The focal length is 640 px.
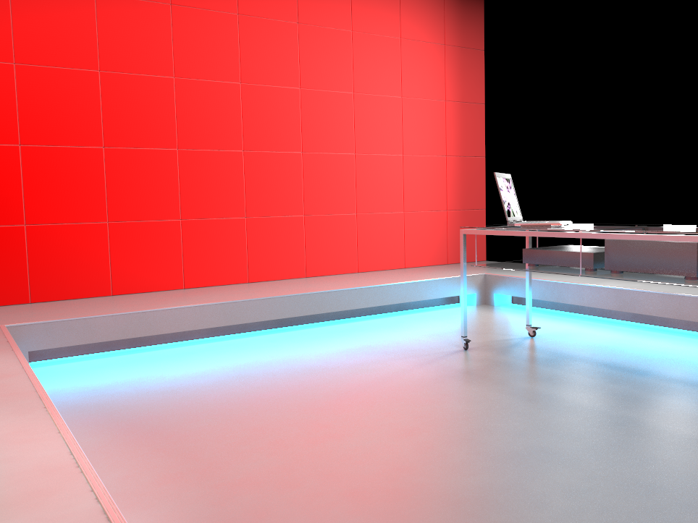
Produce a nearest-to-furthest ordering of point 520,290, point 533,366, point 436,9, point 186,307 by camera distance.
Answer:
point 533,366, point 186,307, point 520,290, point 436,9

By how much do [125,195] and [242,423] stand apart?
245 cm

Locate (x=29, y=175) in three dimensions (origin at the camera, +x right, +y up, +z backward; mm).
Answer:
(-2015, 543, -4049)

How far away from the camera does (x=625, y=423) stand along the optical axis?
92.8 inches

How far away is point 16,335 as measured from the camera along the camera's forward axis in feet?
11.0

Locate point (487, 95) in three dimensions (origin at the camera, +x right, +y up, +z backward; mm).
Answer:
(1312, 1577, -6064)

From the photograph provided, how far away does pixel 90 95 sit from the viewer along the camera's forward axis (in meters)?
4.21

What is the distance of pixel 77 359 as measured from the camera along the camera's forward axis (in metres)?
3.60

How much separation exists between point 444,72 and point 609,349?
3235 mm

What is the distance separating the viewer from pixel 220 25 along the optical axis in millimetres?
4658

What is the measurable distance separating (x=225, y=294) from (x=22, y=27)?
82.0 inches

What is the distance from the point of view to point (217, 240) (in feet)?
15.6

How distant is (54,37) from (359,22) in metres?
2.37

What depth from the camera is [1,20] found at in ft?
12.8

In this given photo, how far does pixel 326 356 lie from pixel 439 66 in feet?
11.0

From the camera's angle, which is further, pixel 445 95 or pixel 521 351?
pixel 445 95

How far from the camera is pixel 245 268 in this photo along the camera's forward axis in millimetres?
4882

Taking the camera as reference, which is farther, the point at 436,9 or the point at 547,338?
the point at 436,9

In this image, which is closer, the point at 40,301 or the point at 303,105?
the point at 40,301

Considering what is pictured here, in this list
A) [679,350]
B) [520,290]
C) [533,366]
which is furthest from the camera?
[520,290]

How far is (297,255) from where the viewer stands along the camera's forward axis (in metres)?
5.12

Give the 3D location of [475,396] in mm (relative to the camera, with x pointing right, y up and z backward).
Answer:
(539, -574, -2739)

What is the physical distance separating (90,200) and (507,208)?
270 cm
